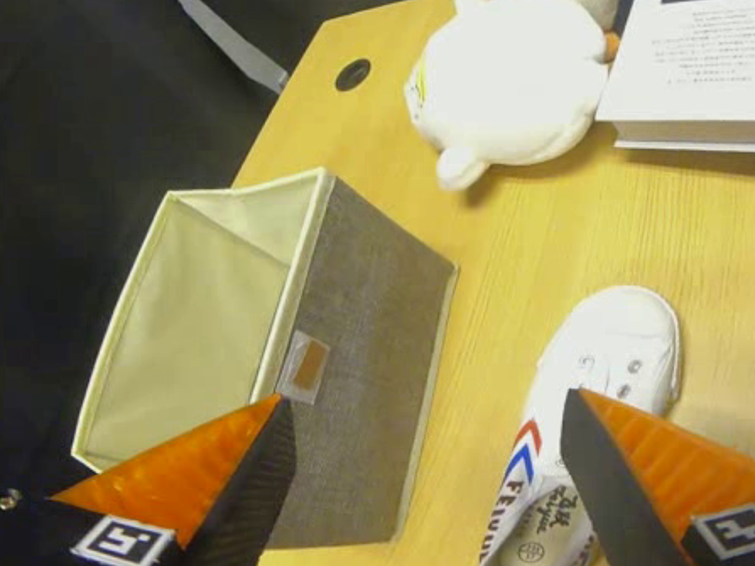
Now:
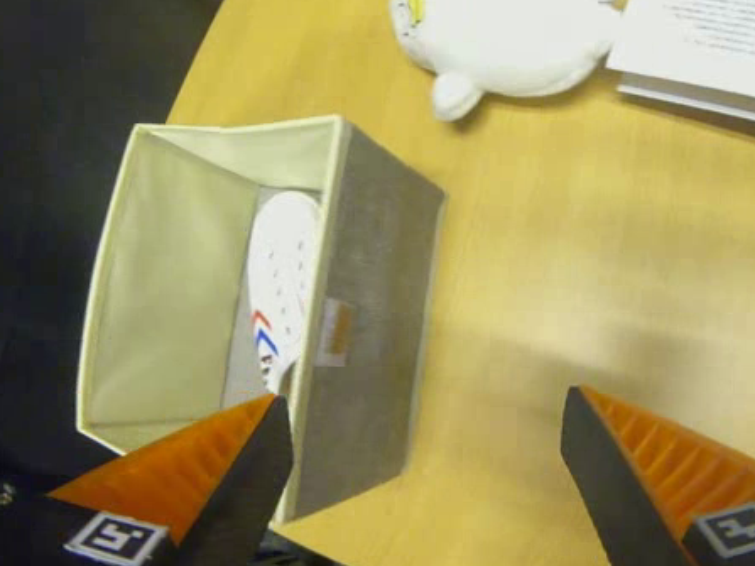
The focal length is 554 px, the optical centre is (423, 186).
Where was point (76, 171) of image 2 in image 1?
hidden
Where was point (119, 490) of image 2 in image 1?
on the gripper
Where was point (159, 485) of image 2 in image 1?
on the gripper
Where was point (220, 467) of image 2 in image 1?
on the gripper
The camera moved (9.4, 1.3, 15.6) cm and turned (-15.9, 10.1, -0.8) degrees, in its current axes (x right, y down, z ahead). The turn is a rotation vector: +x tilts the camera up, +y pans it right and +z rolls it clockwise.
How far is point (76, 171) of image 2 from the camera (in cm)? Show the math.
Match in image 1: hidden, so can't triangulate
Estimated depth: about 80.7 cm
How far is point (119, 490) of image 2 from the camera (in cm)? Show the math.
Match in image 1: it moves with the camera, so can't triangulate
Estimated depth: about 8.4 cm
